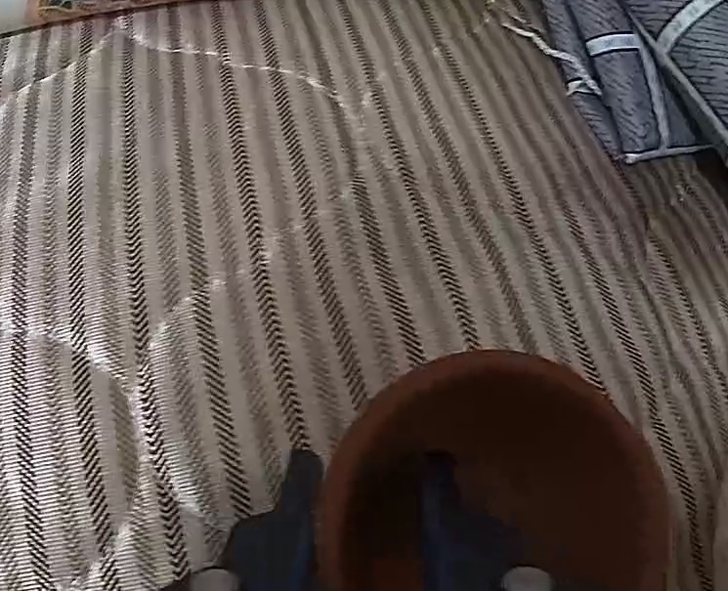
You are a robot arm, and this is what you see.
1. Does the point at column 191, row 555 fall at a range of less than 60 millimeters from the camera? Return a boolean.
False
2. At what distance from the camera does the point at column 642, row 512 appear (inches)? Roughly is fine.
4 inches.
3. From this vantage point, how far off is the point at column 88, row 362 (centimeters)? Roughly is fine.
13 centimeters.
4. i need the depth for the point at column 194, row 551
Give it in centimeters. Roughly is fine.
12 centimeters.
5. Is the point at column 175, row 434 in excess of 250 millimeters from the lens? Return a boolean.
False
